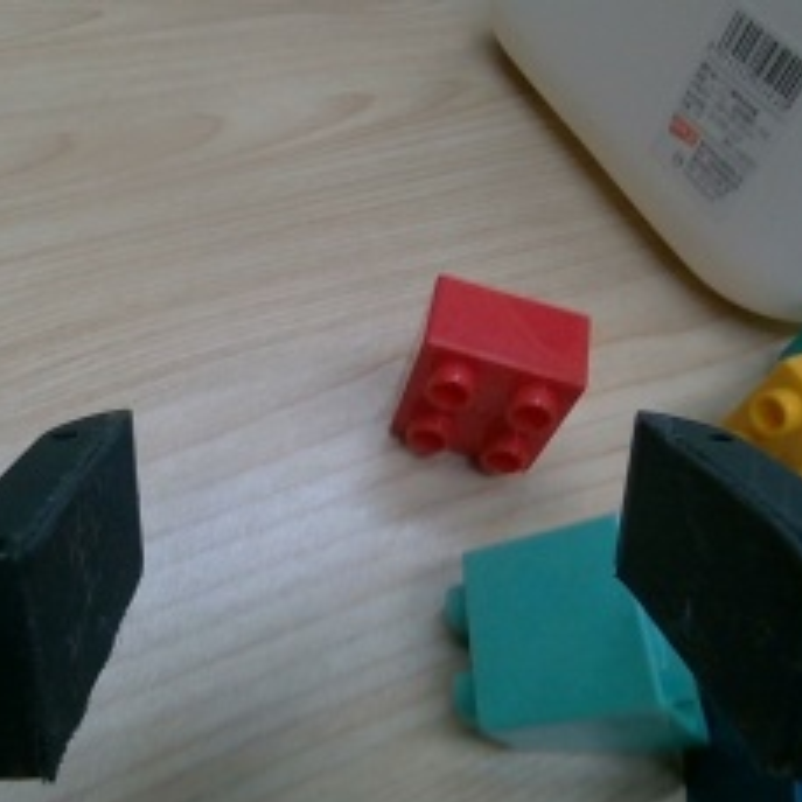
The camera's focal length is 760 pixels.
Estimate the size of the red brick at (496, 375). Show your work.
Actual span ~ 3.8 cm
Edge pixels: (472, 462), (520, 294)
Span in the image = sqrt((520 - 472)**2 + (462 - 294)**2) = 175 px
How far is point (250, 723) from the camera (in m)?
0.130
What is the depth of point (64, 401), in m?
0.160
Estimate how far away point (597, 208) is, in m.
0.222
